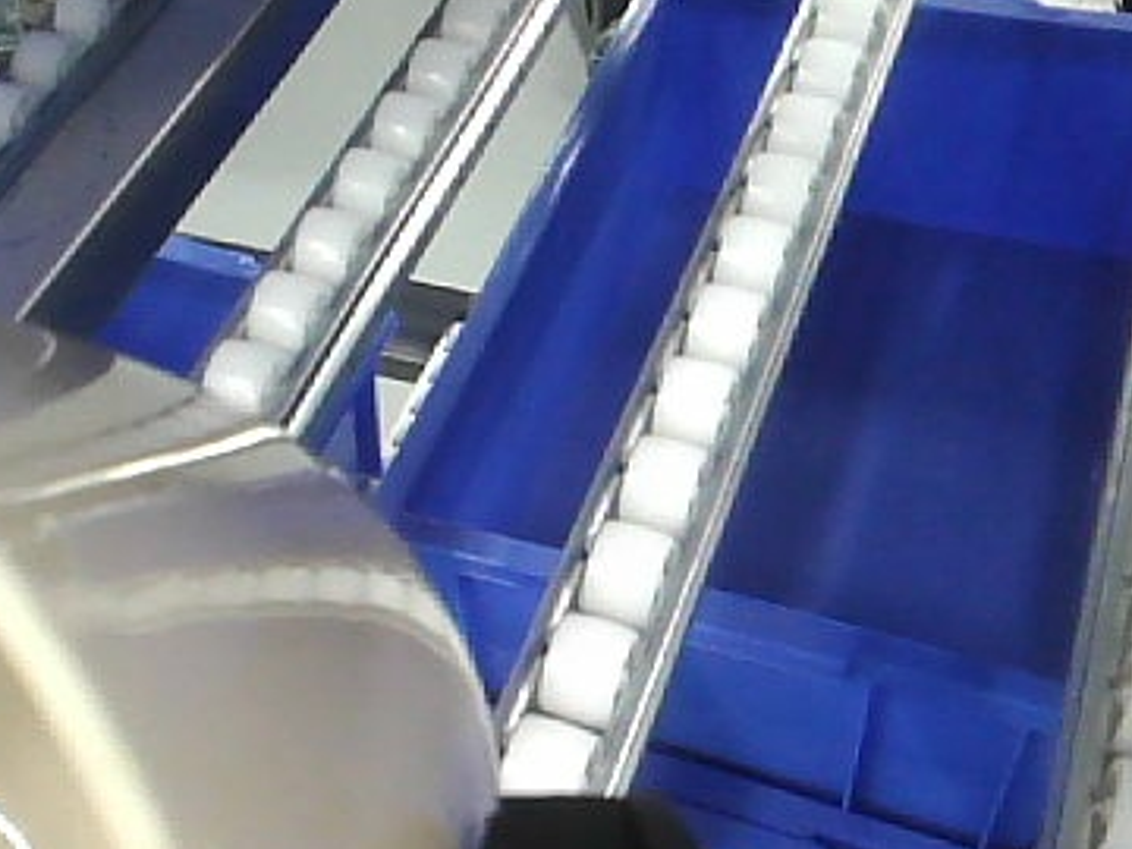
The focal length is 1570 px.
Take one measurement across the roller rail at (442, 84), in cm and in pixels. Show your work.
Real size ≈ 4.6 cm
Endpoints: (402, 62), (501, 117)
Size in the image = √((501 - 402)² + (117 - 62)²) = 113 px
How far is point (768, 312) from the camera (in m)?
0.536
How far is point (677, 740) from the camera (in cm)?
79.6
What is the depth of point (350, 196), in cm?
58.0
